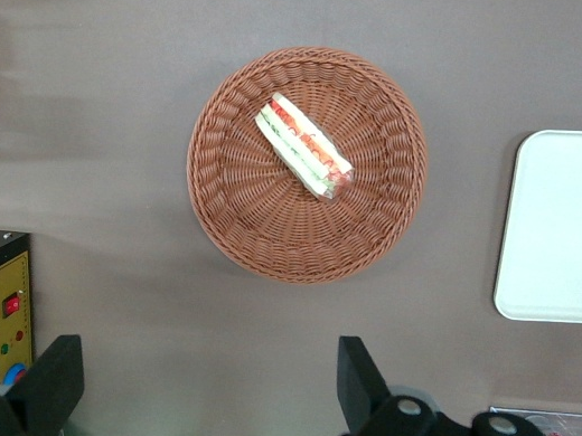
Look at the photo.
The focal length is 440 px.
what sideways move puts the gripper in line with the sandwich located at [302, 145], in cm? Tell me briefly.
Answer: Around 7.7 centimeters right.
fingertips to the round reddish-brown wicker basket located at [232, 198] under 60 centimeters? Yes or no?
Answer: yes
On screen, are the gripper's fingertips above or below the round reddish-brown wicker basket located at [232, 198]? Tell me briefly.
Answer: In the picture, the gripper's fingertips are below the round reddish-brown wicker basket located at [232, 198].
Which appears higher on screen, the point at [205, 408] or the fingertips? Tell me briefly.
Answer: In the image, the fingertips appear higher than the point at [205, 408].
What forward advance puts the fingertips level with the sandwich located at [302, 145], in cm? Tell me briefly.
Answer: Something like 33.5 centimeters.
